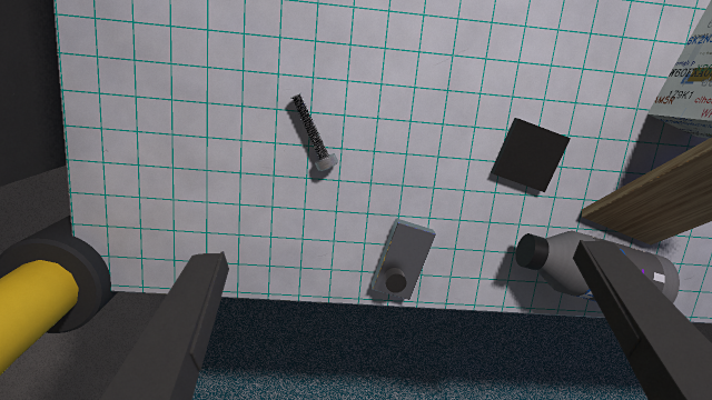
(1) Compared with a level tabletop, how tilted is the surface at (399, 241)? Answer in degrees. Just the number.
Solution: 0
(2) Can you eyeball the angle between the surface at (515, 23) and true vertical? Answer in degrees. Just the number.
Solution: 90
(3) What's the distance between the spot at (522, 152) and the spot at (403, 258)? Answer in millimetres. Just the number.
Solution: 140
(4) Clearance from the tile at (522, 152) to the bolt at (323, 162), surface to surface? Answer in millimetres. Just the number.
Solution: 137
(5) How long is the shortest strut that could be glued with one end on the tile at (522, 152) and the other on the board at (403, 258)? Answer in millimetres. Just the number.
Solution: 73
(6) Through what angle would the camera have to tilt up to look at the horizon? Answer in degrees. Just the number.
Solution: 74
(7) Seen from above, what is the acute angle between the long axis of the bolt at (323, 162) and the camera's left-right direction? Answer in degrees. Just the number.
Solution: 66
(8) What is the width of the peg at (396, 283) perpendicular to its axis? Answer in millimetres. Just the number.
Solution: 18
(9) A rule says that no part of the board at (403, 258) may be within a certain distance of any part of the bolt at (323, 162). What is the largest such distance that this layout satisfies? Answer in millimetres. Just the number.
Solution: 75
